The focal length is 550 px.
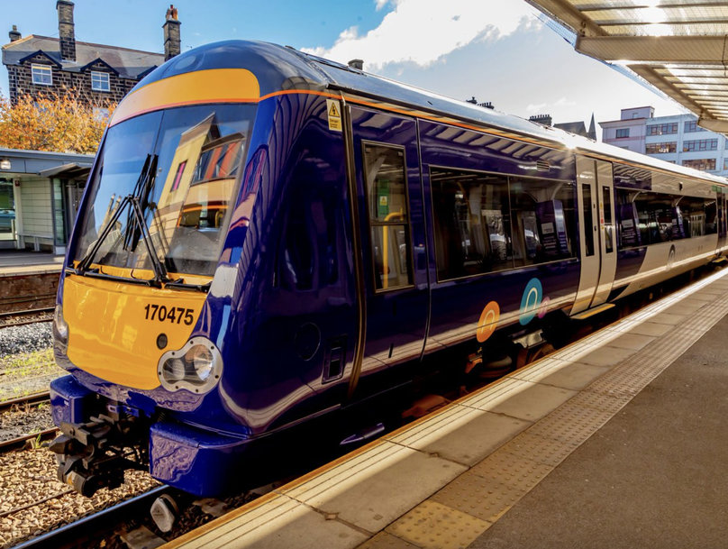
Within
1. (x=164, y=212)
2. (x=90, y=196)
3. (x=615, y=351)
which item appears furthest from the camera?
(x=615, y=351)

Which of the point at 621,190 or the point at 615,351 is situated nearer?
the point at 615,351

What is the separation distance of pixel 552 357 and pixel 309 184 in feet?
13.2

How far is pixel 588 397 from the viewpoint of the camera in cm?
476

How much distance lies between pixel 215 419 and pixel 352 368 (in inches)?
36.8

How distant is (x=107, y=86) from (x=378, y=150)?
4034 cm

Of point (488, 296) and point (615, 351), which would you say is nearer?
point (488, 296)

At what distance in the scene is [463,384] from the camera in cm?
541

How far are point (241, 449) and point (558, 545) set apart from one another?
1.66m

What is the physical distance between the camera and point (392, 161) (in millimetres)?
3848

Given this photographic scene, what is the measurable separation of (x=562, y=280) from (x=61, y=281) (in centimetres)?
509

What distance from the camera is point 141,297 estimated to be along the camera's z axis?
10.6ft

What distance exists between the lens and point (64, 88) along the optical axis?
3653 cm

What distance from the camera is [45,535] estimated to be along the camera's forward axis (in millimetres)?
3387

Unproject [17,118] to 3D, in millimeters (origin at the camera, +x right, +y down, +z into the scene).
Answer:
(-22220, -9998, 35312)

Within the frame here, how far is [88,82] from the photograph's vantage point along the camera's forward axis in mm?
37156

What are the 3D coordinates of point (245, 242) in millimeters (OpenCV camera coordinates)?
(-641, -170, 2977)

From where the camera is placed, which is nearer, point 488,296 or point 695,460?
point 695,460

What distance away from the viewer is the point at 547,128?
685 centimetres

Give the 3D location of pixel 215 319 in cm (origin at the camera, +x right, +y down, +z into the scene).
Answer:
(-79, 24, 294)

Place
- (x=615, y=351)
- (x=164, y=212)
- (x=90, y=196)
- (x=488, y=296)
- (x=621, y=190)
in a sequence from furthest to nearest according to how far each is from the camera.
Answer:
(x=621, y=190), (x=615, y=351), (x=488, y=296), (x=90, y=196), (x=164, y=212)

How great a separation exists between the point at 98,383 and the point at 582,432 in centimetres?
333

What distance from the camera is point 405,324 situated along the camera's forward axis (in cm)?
391
